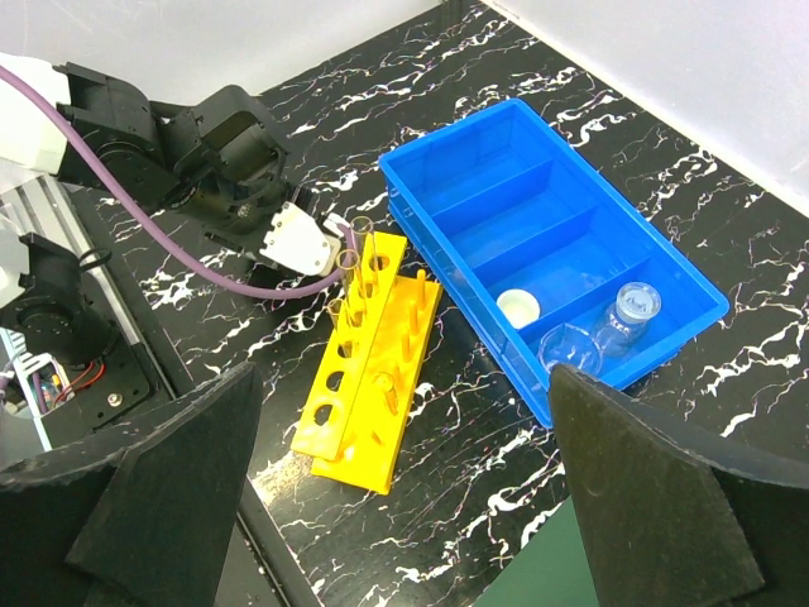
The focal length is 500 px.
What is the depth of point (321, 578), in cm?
44.1
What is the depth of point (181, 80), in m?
0.713
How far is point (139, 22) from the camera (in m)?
0.632
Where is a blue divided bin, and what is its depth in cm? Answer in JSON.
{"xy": [503, 209], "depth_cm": 61.3}
